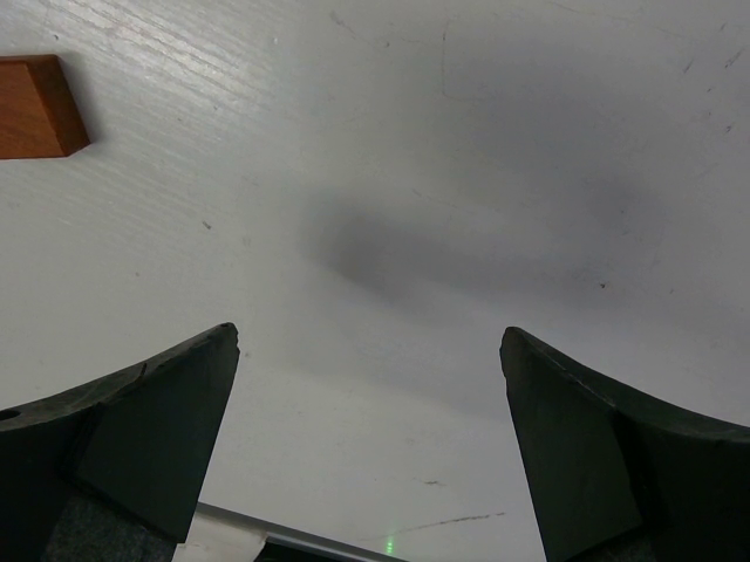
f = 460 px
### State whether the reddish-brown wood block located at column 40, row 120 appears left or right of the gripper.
left

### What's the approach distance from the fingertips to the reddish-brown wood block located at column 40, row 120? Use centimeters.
approximately 5.0 centimeters

